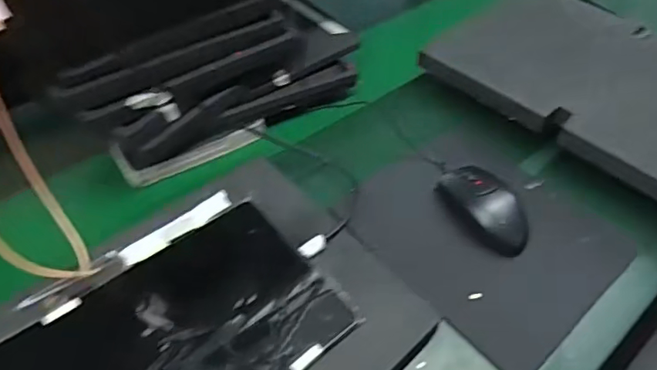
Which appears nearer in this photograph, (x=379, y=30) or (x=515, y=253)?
(x=515, y=253)

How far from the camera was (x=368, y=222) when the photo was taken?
1.648 feet

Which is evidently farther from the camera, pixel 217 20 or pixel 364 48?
pixel 364 48

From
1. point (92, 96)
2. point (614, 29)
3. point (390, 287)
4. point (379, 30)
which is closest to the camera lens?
point (390, 287)

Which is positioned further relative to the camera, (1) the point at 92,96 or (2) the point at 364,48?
(2) the point at 364,48

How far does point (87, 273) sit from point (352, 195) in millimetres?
249

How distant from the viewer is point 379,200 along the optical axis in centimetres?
52.4

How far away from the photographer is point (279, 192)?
52.8cm

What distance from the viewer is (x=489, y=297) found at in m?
0.46

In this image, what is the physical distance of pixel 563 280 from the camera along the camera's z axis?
1.544 ft

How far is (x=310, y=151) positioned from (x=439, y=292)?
0.21 metres

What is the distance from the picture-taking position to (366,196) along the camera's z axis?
528 mm

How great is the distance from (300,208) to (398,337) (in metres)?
0.16

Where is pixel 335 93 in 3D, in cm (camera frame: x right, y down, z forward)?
(1.1, -11.6, 64.9)

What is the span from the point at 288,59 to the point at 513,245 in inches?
13.61

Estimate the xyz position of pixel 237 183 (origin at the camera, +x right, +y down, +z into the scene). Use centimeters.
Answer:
(-9.1, -0.2, 53.7)

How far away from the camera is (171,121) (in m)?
0.56

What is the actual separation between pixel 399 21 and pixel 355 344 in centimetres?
62.6

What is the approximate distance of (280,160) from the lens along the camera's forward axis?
0.56 meters

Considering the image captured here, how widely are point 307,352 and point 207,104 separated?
0.998 ft

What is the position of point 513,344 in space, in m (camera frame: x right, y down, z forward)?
(0.164, 0.141, 0.437)

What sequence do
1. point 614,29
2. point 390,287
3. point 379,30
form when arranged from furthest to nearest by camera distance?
point 379,30, point 614,29, point 390,287

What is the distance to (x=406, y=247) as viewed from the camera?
488 mm
